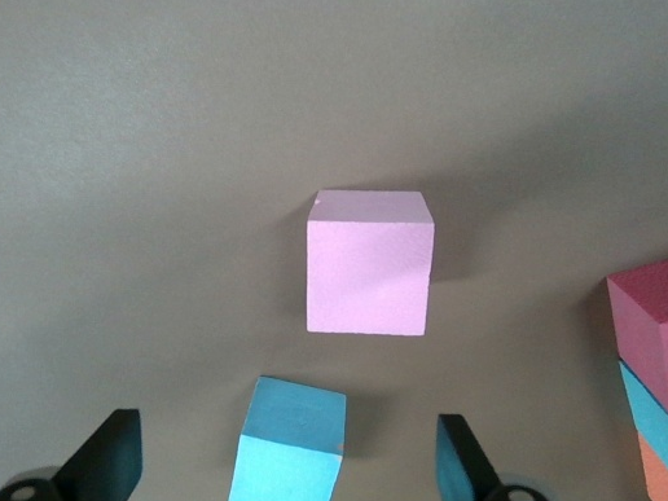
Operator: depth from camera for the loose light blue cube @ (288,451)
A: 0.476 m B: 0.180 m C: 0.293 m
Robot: C: 0.293 m
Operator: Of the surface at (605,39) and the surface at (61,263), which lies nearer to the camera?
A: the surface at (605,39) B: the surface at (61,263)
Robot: A: the surface at (605,39)
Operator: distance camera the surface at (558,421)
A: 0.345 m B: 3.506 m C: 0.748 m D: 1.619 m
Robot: A: 0.345 m
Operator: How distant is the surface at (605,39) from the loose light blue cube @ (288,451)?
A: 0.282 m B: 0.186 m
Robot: A: 0.282 m
